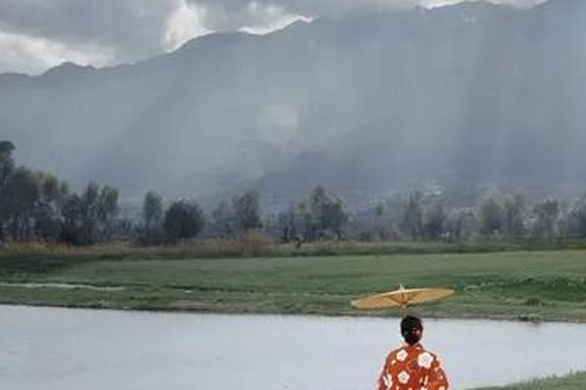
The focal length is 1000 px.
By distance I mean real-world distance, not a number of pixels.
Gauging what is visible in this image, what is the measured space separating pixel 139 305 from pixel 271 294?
9.69m

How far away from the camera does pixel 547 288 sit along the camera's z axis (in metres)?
67.2

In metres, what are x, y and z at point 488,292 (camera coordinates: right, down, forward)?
(13.29, 6.65, 67.93)

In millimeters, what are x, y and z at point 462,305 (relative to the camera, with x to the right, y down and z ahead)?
(10260, 6715, 60532)

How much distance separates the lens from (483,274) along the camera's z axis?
248 ft

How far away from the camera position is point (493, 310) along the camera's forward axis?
189 feet

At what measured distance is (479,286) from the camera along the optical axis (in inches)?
2790

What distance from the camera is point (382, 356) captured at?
4184cm

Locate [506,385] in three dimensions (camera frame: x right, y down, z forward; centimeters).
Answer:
(652, 583, 3056)

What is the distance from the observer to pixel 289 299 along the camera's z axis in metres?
69.6

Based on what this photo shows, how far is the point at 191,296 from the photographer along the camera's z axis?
246 ft

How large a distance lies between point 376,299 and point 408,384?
1637 mm

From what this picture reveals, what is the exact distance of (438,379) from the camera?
48.9ft

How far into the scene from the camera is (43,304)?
251 ft
